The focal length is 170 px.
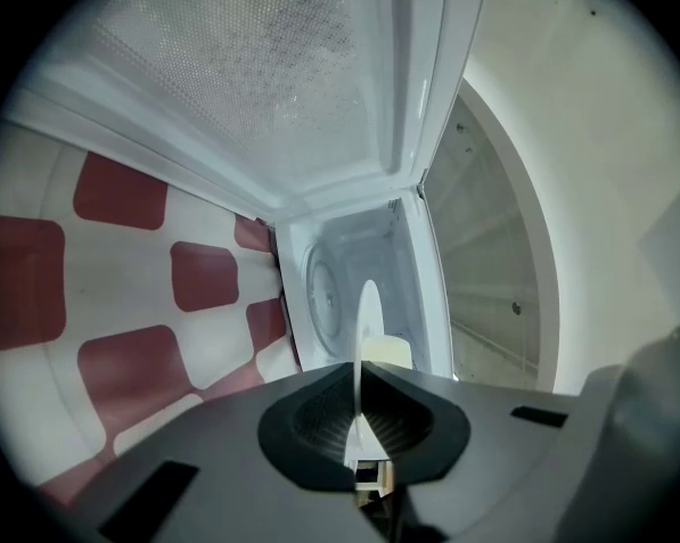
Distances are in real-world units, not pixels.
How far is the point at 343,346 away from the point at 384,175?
0.351 meters

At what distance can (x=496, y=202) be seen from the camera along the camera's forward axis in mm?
2249

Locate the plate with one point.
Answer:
[361,323]

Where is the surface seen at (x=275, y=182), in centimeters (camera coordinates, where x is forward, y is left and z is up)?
(17.8, 7.4, 10.0)

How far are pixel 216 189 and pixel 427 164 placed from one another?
0.775ft

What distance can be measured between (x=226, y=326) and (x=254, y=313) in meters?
0.051

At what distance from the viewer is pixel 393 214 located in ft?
0.959

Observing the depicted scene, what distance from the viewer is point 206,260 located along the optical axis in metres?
0.165

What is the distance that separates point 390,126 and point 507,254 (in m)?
3.617

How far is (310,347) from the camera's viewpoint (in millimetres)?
267

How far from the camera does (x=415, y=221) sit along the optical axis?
227 mm

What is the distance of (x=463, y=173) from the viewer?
9.437ft

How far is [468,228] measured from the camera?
3268mm

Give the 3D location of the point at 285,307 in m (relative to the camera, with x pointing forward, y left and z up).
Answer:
(0.294, 0.097, -0.064)

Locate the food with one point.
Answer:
(386, 351)

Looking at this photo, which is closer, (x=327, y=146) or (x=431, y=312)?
(x=327, y=146)

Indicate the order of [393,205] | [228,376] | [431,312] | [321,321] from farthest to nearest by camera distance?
[321,321], [393,205], [431,312], [228,376]

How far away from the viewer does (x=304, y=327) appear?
0.878 ft

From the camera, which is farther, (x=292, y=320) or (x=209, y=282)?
(x=292, y=320)
